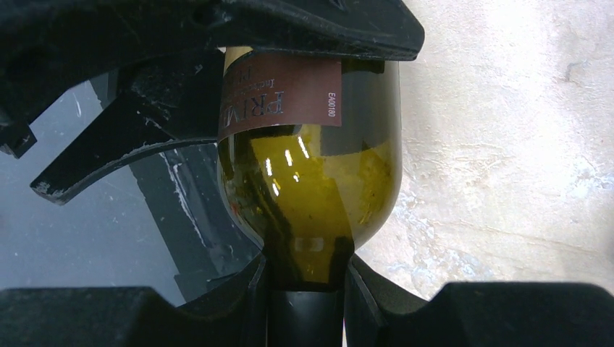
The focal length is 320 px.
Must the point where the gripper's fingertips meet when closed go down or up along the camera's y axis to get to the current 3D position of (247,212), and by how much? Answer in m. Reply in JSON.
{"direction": "up", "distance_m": 0.024}

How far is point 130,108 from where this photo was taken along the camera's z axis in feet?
0.433

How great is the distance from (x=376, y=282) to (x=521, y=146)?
0.201 m

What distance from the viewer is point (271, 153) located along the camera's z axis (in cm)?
9.8

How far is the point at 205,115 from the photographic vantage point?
146 millimetres

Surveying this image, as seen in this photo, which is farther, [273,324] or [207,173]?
[207,173]

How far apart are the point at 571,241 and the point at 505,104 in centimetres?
11.9

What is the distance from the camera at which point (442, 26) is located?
22.5 cm

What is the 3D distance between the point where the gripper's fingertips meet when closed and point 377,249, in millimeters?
157

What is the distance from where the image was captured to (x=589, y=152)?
0.219 m

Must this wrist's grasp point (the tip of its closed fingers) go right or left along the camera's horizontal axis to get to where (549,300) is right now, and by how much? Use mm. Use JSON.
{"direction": "right", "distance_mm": 27}

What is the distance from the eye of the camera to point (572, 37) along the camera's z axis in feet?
0.672

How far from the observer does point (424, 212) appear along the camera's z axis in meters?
0.265

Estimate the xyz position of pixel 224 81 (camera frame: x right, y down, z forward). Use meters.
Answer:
(-0.033, -0.036, 0.118)

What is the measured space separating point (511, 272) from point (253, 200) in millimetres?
250

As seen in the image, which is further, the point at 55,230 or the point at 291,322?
the point at 55,230

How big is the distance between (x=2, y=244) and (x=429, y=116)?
0.587m

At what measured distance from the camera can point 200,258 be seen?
0.342m

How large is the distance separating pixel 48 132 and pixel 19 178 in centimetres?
9.2

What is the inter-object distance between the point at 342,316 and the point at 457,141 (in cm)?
18.8

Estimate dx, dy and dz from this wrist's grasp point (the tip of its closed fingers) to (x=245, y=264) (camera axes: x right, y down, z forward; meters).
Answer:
(-0.068, 0.057, 0.185)

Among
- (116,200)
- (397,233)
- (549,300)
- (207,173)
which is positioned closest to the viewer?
(549,300)

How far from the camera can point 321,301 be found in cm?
10.5

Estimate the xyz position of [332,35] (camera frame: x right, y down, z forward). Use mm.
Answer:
(6, -40, 88)

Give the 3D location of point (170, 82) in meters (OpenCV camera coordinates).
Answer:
(-0.065, -0.043, 0.142)

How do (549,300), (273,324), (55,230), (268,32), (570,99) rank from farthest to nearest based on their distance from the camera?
(55,230)
(570,99)
(273,324)
(268,32)
(549,300)

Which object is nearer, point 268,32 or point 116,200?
point 268,32
